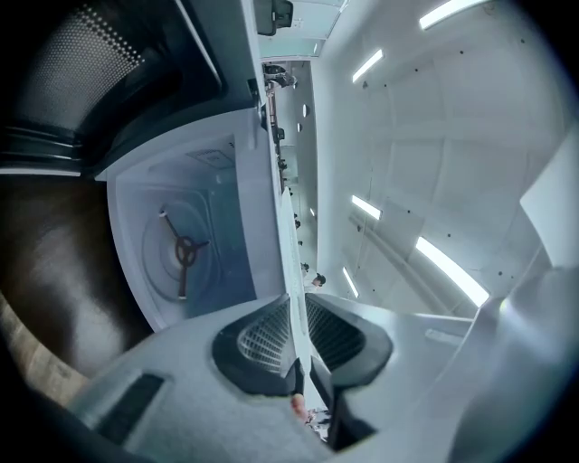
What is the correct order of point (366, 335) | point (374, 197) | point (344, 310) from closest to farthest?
point (366, 335), point (344, 310), point (374, 197)

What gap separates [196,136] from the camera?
98 millimetres

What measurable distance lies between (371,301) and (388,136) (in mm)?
4714

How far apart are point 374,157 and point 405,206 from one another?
1651 millimetres

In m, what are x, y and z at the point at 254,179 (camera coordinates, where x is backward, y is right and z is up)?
(-0.111, -0.033, 0.043)

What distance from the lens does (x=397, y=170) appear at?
103.37 inches

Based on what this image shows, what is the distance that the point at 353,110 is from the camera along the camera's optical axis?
3123mm

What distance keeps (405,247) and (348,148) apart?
3.175 m

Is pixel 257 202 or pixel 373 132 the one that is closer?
pixel 257 202

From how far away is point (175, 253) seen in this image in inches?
8.39

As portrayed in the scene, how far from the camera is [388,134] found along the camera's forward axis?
2.564 m

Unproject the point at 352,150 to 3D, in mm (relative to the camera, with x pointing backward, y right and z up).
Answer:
(-3662, 1798, 2397)

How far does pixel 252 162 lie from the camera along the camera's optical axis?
0.357 feet

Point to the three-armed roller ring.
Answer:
[183, 250]

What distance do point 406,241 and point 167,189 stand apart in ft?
12.173

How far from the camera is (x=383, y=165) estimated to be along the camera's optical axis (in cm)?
301.1

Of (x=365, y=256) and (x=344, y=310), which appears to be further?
(x=365, y=256)

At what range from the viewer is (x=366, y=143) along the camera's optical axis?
130.75 inches
